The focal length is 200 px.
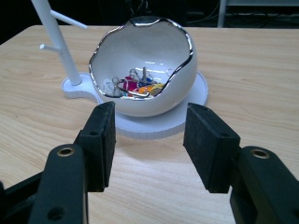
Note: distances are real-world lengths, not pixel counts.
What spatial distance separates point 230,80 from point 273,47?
11.9 cm

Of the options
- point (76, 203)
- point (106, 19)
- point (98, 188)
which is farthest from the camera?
point (106, 19)

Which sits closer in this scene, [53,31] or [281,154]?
[281,154]

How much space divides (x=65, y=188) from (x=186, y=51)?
0.766ft

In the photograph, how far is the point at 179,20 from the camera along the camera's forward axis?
5.625 feet

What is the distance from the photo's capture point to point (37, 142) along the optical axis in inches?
11.52

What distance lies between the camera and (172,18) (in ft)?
6.039

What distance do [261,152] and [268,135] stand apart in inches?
8.17

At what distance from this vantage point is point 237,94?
0.305 metres

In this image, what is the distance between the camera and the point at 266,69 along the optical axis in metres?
0.335

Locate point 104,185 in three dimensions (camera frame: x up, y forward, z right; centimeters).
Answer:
(-2.9, 7.9, -1.8)

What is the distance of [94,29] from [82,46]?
8.8cm

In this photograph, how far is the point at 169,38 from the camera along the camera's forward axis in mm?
272

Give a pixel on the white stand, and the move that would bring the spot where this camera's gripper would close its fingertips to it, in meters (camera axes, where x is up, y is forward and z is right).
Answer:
(76, 86), offset (0.052, 0.242, -0.132)

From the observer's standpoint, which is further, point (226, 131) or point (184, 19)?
point (184, 19)

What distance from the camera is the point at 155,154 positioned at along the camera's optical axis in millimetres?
253

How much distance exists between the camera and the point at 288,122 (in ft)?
0.856

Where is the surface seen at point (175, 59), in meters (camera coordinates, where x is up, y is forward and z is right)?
(0.074, 0.287, 0.035)
